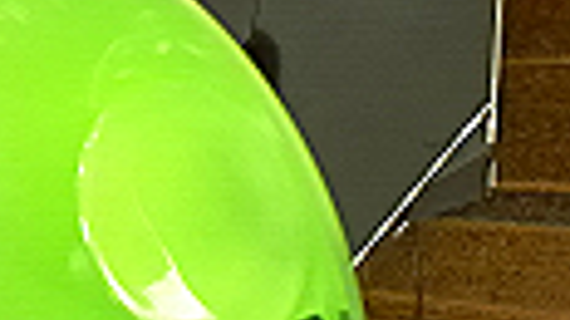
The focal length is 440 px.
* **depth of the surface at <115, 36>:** 0.14 m
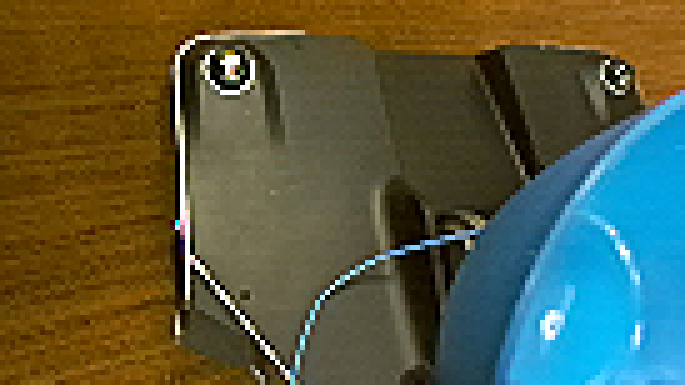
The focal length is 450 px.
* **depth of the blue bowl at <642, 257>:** 0.17 m
